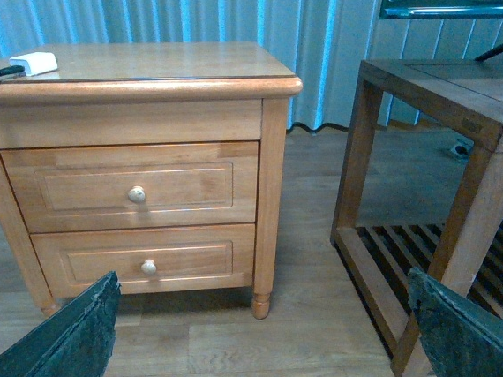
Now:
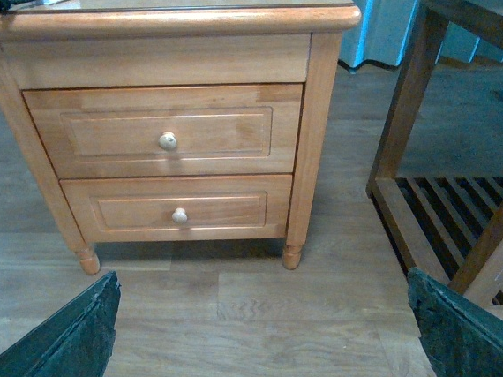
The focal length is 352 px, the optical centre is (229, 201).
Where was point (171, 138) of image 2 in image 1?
[140, 191]
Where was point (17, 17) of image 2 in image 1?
[0, 86]
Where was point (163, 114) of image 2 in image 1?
[133, 170]
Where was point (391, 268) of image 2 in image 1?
[357, 313]
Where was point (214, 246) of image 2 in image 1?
[185, 299]
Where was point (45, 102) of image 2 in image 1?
[21, 160]
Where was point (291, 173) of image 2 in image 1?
[254, 222]
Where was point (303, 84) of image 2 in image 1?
[258, 141]
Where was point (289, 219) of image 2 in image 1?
[255, 267]
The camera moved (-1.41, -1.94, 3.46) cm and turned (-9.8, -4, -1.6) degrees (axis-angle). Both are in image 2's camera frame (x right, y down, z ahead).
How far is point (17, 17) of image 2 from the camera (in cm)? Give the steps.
Match in image 1: (0, 86)
Lens distortion: small
Without the rotation = (0, 86) rotated by (9.8, 4, 1.6) degrees = (22, 15)
Disparity in x = 22 - 17 = 5 px, too small to triangulate
Estimated depth ~ 37.7 cm
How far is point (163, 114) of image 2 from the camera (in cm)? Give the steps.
Match in image 1: (133, 170)
Lens distortion: small
Without the rotation = (133, 170) rotated by (9.8, 4, 1.6) degrees = (158, 106)
Disparity in y = 106 - 114 = -8 px, too small to triangulate
Estimated depth ~ 47.9 cm
